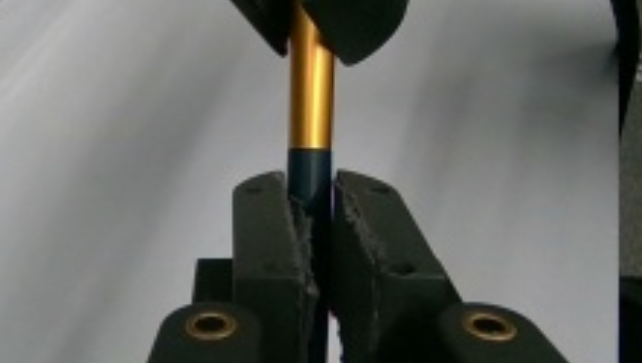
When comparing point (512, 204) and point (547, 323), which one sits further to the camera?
point (512, 204)

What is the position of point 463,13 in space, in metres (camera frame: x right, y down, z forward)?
(0.074, -0.089, 0.343)

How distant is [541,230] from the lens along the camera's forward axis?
27.1cm

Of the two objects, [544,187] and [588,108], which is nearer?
[544,187]

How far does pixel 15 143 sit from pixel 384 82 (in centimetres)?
16.8

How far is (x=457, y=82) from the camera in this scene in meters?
0.31

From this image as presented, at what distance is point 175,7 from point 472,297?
195mm

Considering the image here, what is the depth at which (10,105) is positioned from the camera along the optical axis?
258 millimetres

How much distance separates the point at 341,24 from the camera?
0.10 metres

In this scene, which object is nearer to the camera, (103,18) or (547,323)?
(547,323)

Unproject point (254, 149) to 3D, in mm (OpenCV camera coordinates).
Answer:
(-29, -14, 268)

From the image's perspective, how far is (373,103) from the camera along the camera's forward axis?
29.5 centimetres

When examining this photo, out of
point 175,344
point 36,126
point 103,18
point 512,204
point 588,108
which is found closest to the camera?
point 175,344

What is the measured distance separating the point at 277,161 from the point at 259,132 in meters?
0.02

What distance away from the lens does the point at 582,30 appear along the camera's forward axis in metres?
0.35

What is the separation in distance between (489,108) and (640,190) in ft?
2.94

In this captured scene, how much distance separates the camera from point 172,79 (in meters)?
0.28

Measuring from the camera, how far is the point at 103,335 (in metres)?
0.21

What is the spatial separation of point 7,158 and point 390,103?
16.9 centimetres

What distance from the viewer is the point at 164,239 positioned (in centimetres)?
23.5

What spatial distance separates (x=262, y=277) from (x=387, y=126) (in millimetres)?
219

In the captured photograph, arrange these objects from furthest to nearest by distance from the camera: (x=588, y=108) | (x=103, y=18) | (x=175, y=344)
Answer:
1. (x=588, y=108)
2. (x=103, y=18)
3. (x=175, y=344)

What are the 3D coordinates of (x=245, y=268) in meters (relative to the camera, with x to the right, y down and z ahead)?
(-0.009, 0.011, 0.077)
